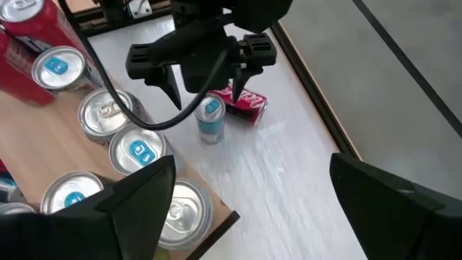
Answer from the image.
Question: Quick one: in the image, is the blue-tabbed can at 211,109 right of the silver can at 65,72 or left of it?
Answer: right

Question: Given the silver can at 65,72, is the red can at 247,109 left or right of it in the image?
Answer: right

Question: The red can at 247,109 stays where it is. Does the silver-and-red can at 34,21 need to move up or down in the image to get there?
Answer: down

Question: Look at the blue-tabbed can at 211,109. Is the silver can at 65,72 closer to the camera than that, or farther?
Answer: closer

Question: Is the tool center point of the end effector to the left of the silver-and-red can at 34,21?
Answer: no

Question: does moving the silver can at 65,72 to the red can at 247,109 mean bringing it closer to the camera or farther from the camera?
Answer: farther

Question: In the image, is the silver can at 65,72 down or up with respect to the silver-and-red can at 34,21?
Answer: down

